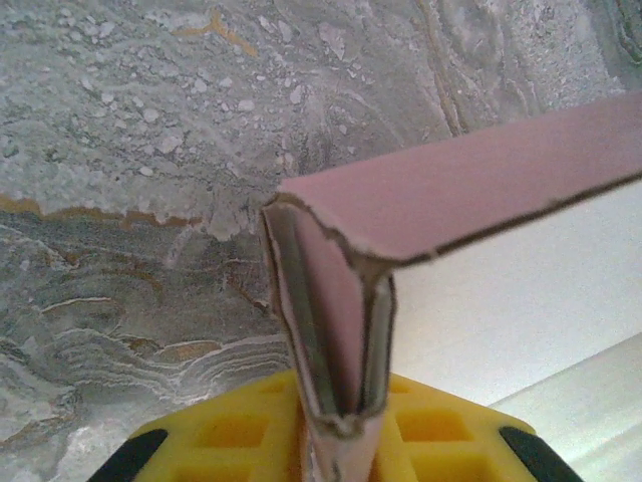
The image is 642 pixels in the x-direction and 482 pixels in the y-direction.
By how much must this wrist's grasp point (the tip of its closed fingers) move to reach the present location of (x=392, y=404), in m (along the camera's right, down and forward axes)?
(0.011, -0.005, -0.022)

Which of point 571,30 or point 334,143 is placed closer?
point 334,143

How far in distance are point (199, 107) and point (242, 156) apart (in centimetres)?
1.6

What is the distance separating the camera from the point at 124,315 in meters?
0.099

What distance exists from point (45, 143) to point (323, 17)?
0.263 ft

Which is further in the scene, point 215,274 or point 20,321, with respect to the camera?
point 215,274

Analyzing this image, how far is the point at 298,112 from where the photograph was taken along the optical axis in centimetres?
11.5

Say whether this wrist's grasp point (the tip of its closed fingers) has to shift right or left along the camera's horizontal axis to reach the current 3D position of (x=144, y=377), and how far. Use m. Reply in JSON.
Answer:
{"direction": "left", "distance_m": 0.049}

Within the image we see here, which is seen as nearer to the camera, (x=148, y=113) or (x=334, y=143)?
(x=148, y=113)

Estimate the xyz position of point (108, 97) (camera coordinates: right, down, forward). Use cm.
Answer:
(-5.0, -3.3, 9.0)

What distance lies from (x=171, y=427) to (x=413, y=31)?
133 mm

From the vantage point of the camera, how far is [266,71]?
0.108m

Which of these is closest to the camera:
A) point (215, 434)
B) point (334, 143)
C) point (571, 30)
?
point (215, 434)

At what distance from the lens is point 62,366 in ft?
0.306

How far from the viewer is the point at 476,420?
0.065 meters

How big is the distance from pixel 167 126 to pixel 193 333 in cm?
5.5

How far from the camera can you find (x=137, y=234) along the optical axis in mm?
97

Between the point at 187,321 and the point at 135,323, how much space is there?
0.013 m

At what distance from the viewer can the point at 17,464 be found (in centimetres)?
9.2

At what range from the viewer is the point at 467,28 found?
0.471 feet

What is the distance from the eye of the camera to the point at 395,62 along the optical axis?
0.129 metres

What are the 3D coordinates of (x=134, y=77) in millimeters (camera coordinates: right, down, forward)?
(-45, -39, 92)

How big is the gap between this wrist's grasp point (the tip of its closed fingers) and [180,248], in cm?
5.3

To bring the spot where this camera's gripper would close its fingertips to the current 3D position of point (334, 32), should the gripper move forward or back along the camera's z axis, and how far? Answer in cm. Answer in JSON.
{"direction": "forward", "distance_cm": 2.4}

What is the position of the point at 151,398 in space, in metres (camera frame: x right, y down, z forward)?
(-0.047, 0.042, 0.105)

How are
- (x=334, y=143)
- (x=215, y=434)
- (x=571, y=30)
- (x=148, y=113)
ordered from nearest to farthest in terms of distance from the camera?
(x=215, y=434), (x=148, y=113), (x=334, y=143), (x=571, y=30)

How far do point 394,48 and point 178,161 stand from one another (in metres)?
0.079
